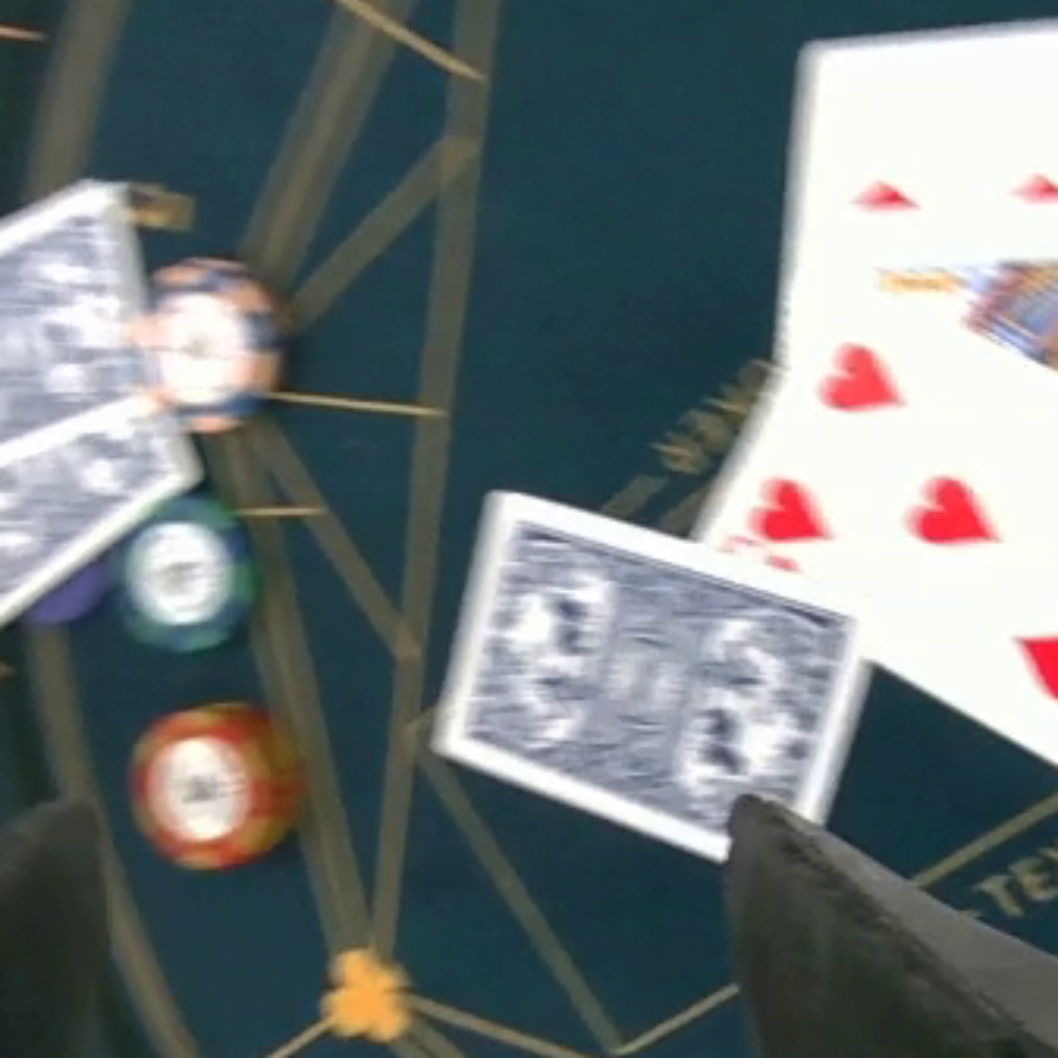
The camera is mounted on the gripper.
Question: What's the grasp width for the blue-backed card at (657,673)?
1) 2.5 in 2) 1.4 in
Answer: 1

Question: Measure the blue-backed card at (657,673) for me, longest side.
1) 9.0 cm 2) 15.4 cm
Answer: 1

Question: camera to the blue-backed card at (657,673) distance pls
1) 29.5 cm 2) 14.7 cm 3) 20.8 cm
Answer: 1

